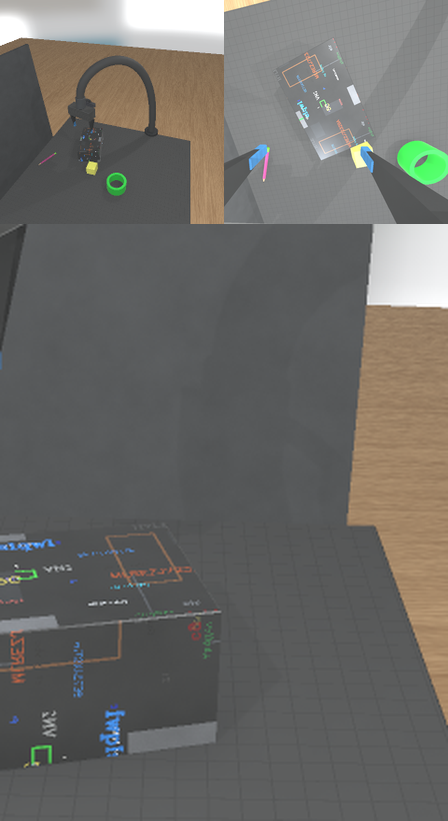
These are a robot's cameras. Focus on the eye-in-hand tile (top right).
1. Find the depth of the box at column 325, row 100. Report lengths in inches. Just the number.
8.3
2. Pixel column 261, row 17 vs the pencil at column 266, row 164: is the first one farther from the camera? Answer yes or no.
no
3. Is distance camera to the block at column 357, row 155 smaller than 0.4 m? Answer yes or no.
yes
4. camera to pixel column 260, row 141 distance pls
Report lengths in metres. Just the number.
0.296
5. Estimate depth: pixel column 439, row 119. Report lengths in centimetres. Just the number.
34.3
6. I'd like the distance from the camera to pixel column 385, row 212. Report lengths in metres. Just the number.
0.394
